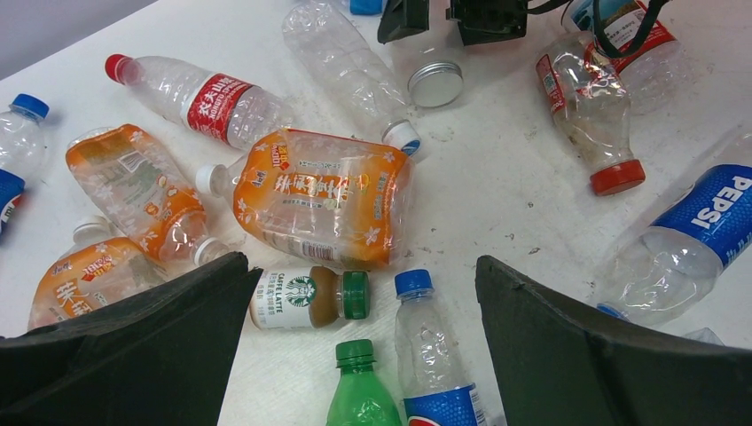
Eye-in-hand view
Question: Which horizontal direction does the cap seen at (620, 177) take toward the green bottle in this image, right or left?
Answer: Left

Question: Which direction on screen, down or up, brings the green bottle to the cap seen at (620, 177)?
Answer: Up

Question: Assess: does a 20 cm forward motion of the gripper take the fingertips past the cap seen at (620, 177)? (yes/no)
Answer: Yes

